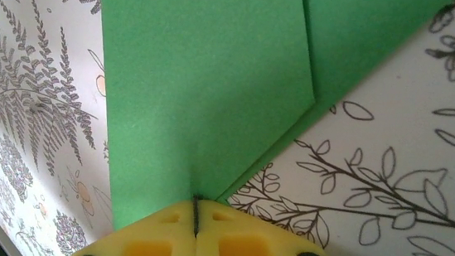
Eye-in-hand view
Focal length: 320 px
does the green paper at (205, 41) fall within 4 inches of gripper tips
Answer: Yep.
